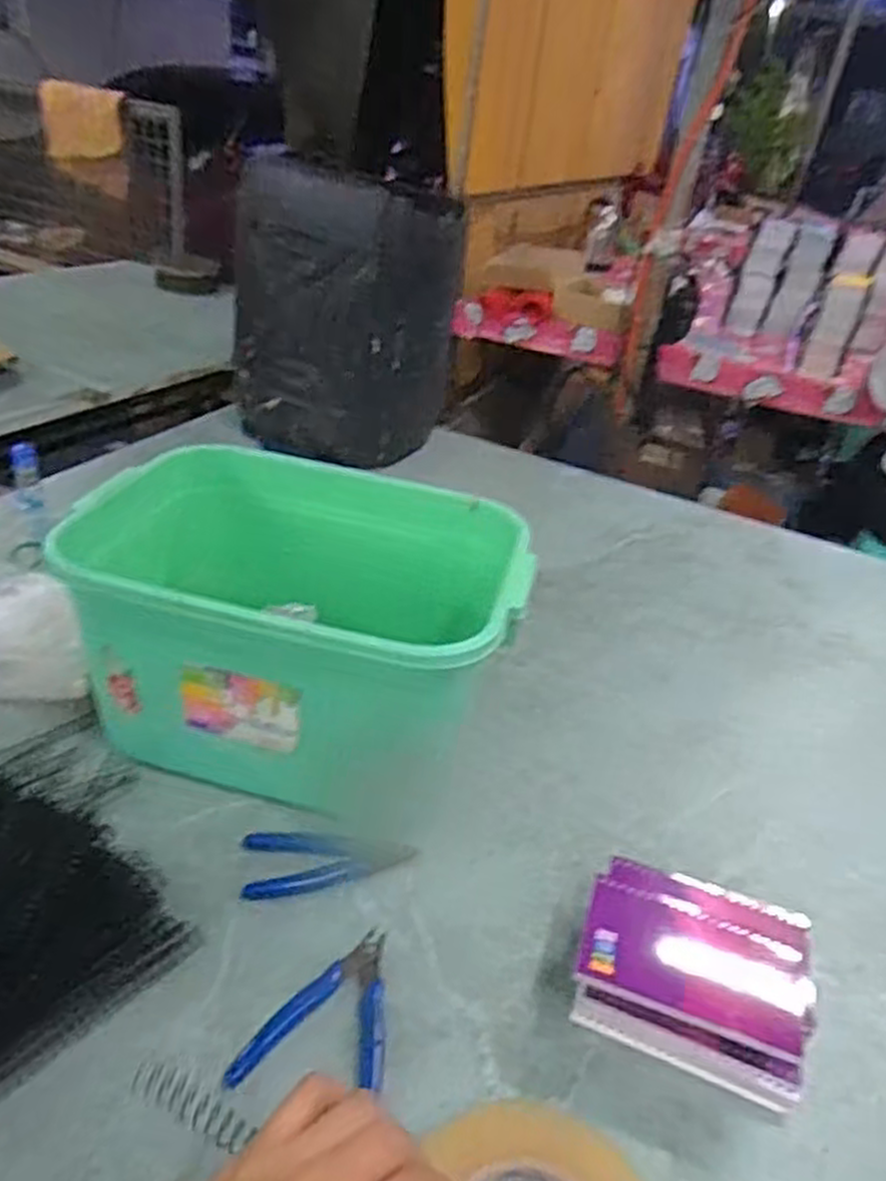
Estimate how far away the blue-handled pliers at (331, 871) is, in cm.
57.2
